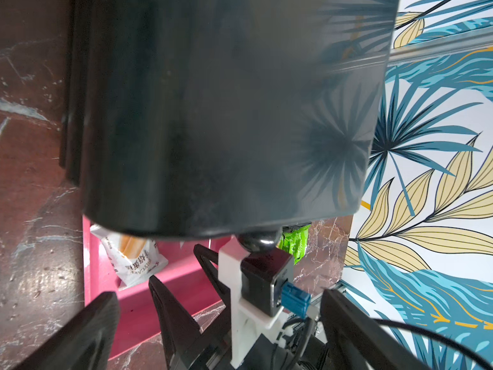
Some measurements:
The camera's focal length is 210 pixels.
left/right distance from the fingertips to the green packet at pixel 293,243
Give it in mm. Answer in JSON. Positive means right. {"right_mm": 148}
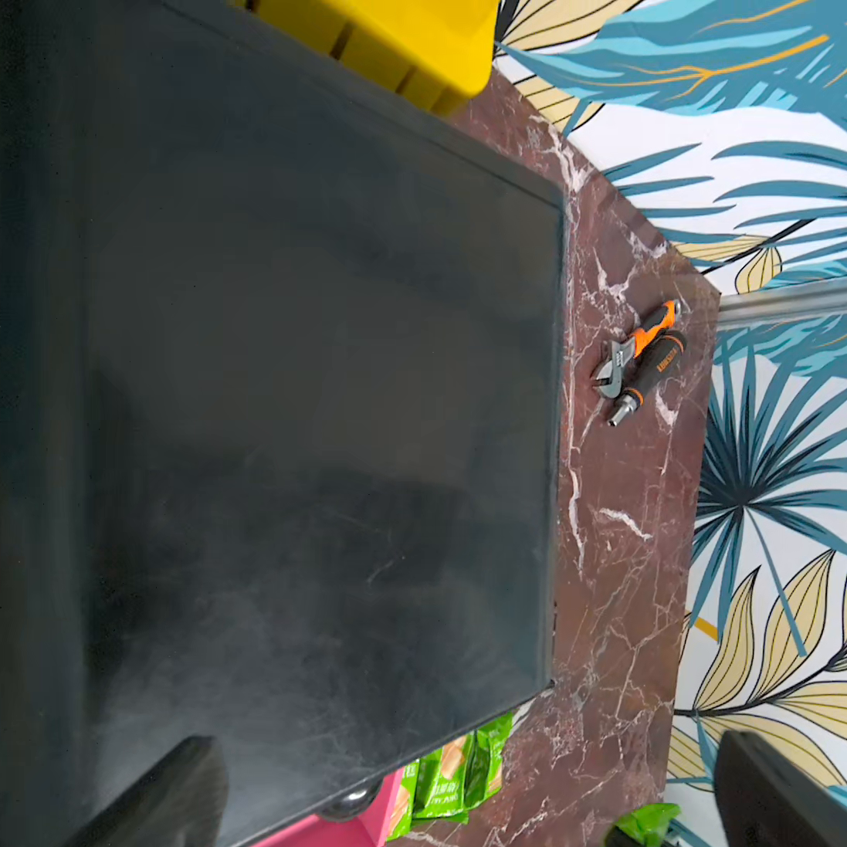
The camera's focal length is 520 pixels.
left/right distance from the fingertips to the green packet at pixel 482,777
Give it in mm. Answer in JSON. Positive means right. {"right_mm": 13}
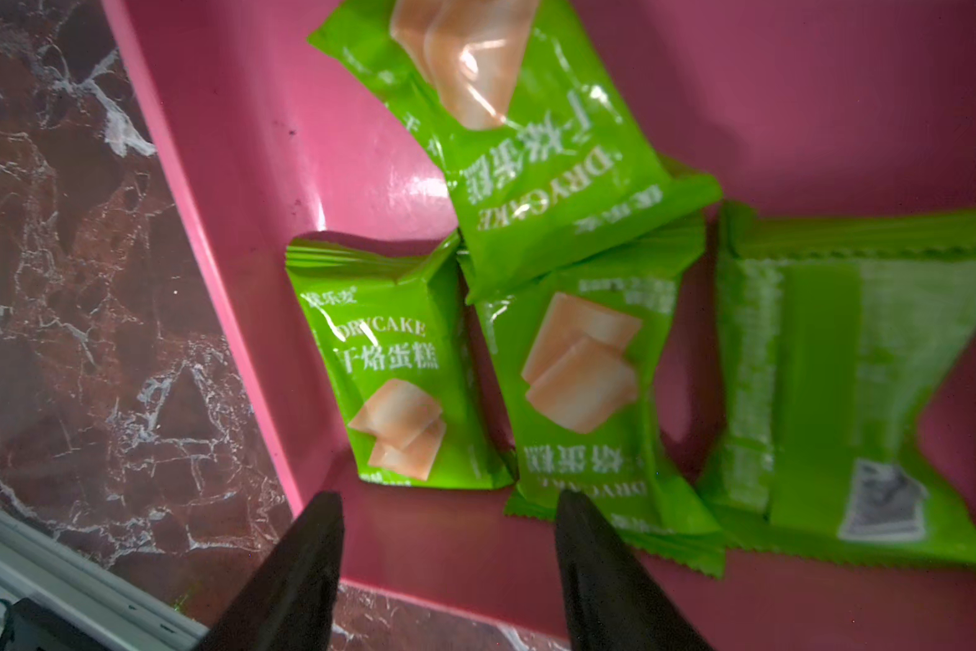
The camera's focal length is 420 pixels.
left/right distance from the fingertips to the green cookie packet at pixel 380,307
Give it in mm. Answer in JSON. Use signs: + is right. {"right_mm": -18}
